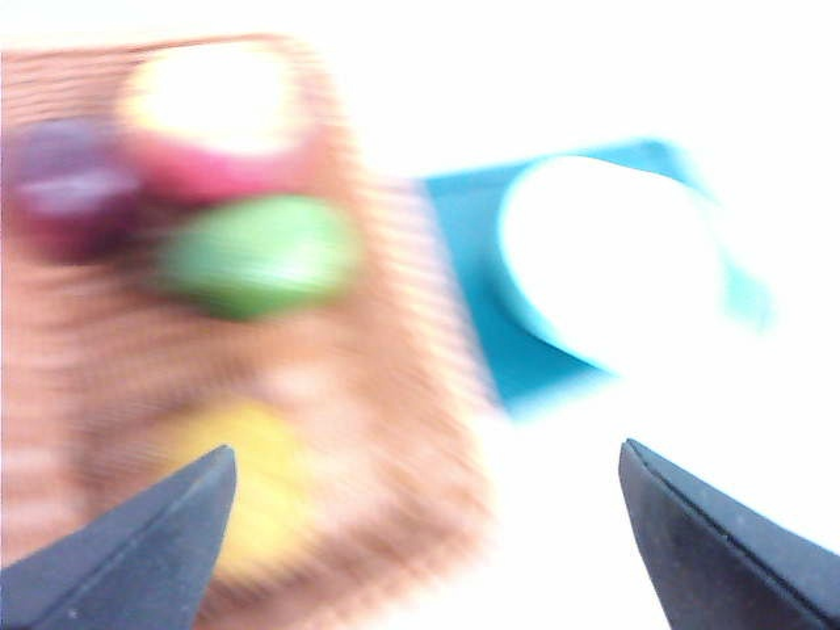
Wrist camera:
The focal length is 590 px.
Q1. How wide does the hand have to open to take the fruit at <250, 259>, in millimeters?
A1. Edge to edge, the fruit at <250, 259> spans 53mm.

Q2. Give me the longest visible dimension of the fruit at <250, 259>. In millimeters, please.
A2. Along its longest axis, the fruit at <250, 259> measures 92mm.

Q3. camera to the fruit at <250, 259> distance pls
In millimeters, please.
A3. The distance from the camera to the fruit at <250, 259> is 268mm.

